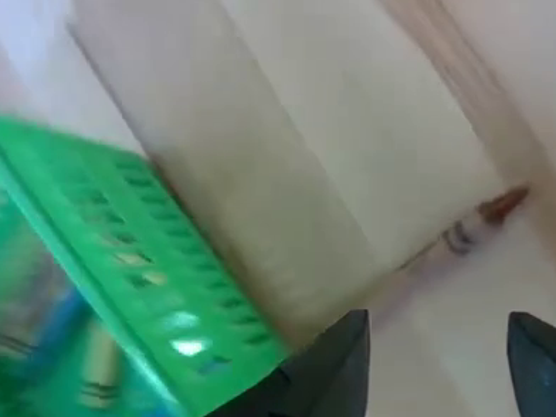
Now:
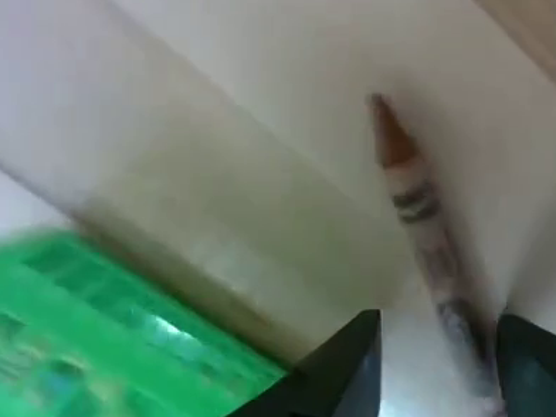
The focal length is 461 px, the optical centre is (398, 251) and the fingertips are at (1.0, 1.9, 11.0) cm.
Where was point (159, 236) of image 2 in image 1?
[205, 186]
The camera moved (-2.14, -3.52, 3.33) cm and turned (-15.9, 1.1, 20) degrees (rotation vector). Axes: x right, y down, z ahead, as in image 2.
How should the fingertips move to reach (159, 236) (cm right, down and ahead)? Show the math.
In image 1: (205, 186)
Lens distortion: small
Without the rotation = (205, 186) rotated by (15.9, -1.1, -20) degrees = (148, 128)
Shift in y = 128 - 236 = -108 px
Pixels from centre = 128 - 251 = -123 px
Depth = (focal length * move down - pixels from centre * move ahead) / shift = (461 * (-3.52) - (-123) * 3.33) / (-108) = (-1622.72 - (-409.59)) / (-108) = -1213.13 / (-108) = 11.2 cm
Right of the camera = (x - centre x) * depth / focal length = (159 - 398) * 11.2 / 461 = -5.8 cm
Down from the camera = (y - centre y) * depth / focal length = (236 - 251) * 11.2 / 461 = -0.4 cm
From the fingertips = (right, down, depth) - fingertips = (-5.8, -0.4, 11.2) - (1.0, 1.9, 11.0) = (-6.8, -2.3, 0.2) cm
Is that point where the fingertips would close? no
